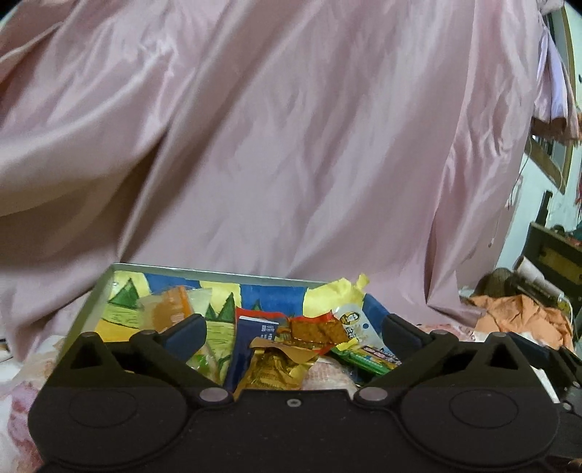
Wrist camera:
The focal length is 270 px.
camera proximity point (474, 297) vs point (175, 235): Point (175, 235)
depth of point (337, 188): 39.3 cm
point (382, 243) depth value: 50.0 cm
